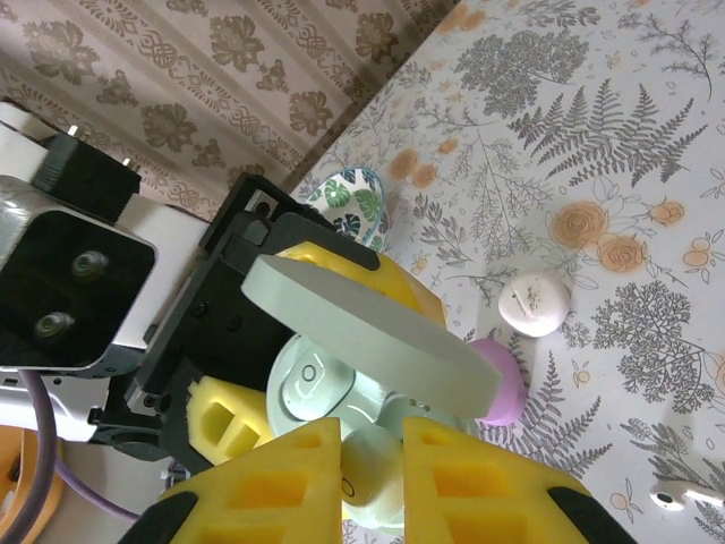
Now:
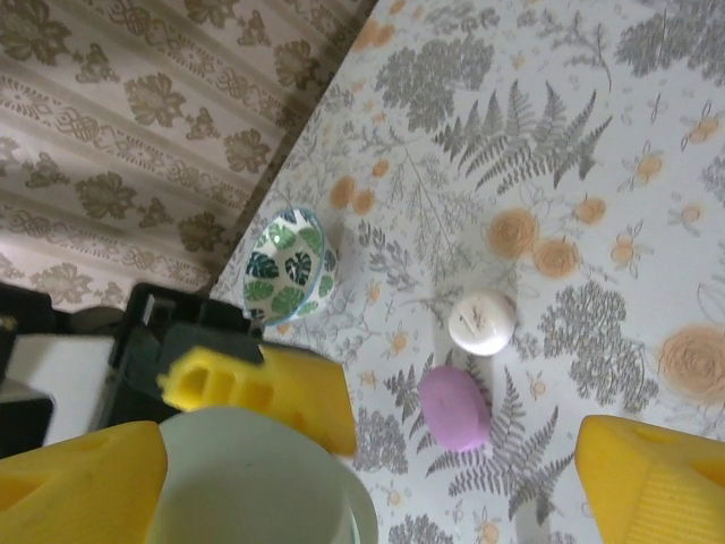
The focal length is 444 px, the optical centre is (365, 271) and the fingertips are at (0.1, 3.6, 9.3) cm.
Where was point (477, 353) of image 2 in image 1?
[524, 332]
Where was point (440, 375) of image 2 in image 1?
[483, 347]
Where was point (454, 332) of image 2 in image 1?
[504, 309]
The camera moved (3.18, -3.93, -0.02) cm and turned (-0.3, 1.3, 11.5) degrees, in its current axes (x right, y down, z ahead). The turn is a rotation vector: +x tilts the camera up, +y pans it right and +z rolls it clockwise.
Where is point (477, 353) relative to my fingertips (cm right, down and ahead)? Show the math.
Match in image 1: (524, 332)
Lens distortion: small
Without the rotation = (524, 332) rotated by (0.3, -1.3, -11.5) degrees = (521, 298)
Shift in y = 298 − 353 = -55 px
Pixels from centre = 298 − 271 = 27 px
Depth = (focal length × move down − pixels from centre × move ahead) ÷ shift = (444 × (-3.93) − 27 × (-0.02)) ÷ (-55) = (-1744.92 − (-0.54)) ÷ (-55) = -1744.38 ÷ (-55) = 31.7 cm
Right of the camera = (x − centre x) × depth ÷ focal length = (477 − 365) × 31.7 ÷ 444 = 8.0 cm
Down from the camera = (y − centre y) × depth ÷ focal length = (353 − 271) × 31.7 ÷ 444 = 5.9 cm
From the fingertips = (right, down, depth) − fingertips = (8.0, 5.9, 31.7) − (0.1, 3.6, 9.3) = (7.9, 2.3, 22.4) cm
If I closed now, would that point be between the fingertips? no
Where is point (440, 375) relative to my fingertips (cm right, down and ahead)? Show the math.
Match in image 1: (483, 347)
Lens distortion: small
Without the rotation = (483, 347) rotated by (0.3, -1.3, -11.5) degrees = (485, 320)
Shift in y = 320 − 375 = -55 px
Pixels from centre = 320 − 271 = 49 px
Depth = (focal length × move down − pixels from centre × move ahead) ÷ shift = (444 × (-3.93) − 49 × (-0.02)) ÷ (-55) = (-1744.92 − (-0.98)) ÷ (-55) = -1743.94 ÷ (-55) = 31.7 cm
Right of the camera = (x − centre x) × depth ÷ focal length = (440 − 365) × 31.7 ÷ 444 = 5.4 cm
Down from the camera = (y − centre y) × depth ÷ focal length = (375 − 271) × 31.7 ÷ 444 = 7.4 cm
From the fingertips = (right, down, depth) − fingertips = (5.4, 7.4, 31.7) − (0.1, 3.6, 9.3) = (5.3, 3.8, 22.4) cm
If I closed now, would that point be between the fingertips? no
